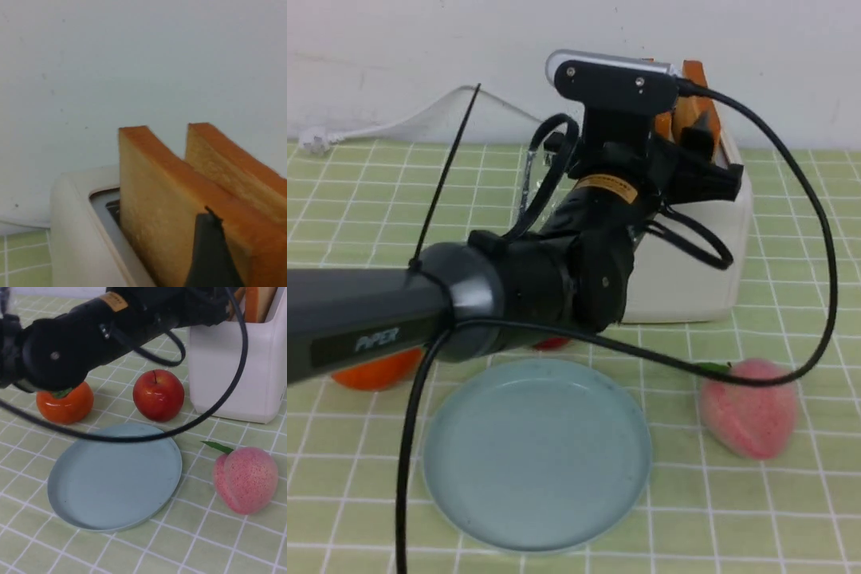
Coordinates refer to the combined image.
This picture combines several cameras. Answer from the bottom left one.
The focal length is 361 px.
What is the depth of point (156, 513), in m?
0.46
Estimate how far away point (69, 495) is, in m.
0.50
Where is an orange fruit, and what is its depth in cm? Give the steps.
Location: (65, 403)
Opposite edges: (39, 411), (94, 399)
Apparent span = sqrt((94 - 39)**2 + (411 - 399)**2) = 56 px
Actual span ~ 8.7 cm
Distance from the camera = focal length * actual span / apparent span = 361 * 8.7 / 56 = 56.1 cm
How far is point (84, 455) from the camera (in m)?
0.55
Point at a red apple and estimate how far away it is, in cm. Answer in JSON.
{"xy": [158, 394], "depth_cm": 53.4}
